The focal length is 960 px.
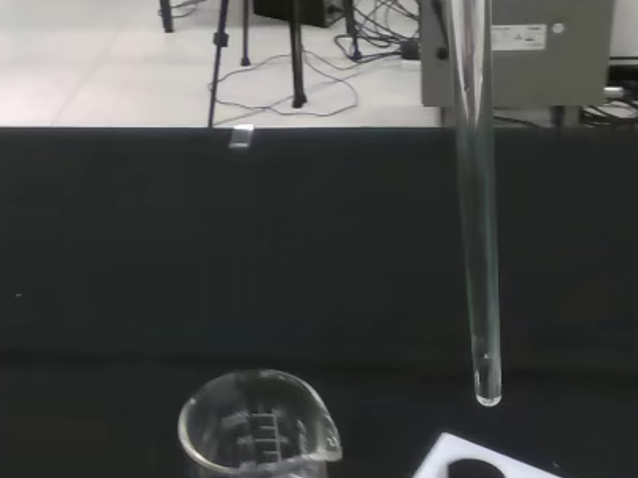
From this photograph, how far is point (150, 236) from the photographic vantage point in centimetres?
76.1

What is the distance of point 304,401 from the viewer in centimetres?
46.3

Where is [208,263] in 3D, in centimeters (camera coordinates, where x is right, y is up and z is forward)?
(-8.4, -1.8, 72.6)

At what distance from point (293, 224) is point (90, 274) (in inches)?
6.39

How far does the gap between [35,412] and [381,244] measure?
28.2 cm

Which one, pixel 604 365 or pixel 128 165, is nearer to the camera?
pixel 604 365

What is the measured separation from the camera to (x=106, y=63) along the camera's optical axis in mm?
2907

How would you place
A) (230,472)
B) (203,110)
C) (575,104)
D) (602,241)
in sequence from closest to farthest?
(230,472) → (602,241) → (575,104) → (203,110)

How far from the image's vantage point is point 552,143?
2.836ft

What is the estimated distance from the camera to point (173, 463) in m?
0.56

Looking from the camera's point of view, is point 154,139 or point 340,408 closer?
point 340,408

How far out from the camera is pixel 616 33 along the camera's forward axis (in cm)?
251.0

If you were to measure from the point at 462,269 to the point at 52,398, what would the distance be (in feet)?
0.98

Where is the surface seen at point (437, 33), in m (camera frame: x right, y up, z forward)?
(0.283, 0.490, 2.272)

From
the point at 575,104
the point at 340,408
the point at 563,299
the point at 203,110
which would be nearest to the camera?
the point at 340,408

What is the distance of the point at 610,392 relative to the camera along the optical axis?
593 mm

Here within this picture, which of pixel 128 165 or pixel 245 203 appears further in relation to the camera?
pixel 128 165

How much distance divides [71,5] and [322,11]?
0.96 meters

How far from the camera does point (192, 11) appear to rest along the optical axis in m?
3.26

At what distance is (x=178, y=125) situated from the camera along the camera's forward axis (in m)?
2.54

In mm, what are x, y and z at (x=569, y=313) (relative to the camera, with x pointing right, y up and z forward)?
(170, -51, 658)

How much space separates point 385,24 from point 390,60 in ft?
0.93

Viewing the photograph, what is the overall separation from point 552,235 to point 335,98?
192.6 centimetres
